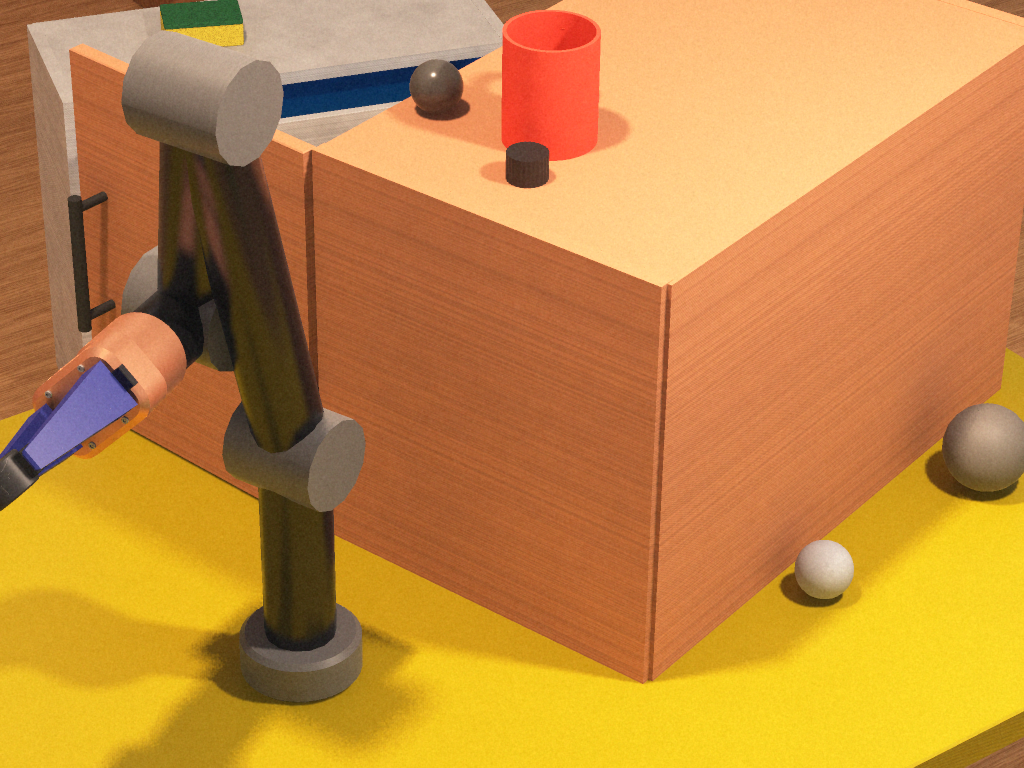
depth of the ball seen at (824, 569)
Answer: 2.12 m
distance the ball seen at (824, 569) and the cap seen at (527, 165)
Answer: 0.39 m
What's the camera's distance to the cap seen at (527, 165)?
Answer: 1.99 m
From the camera, how far is the mug seen at (551, 82)?
Answer: 2.00 m
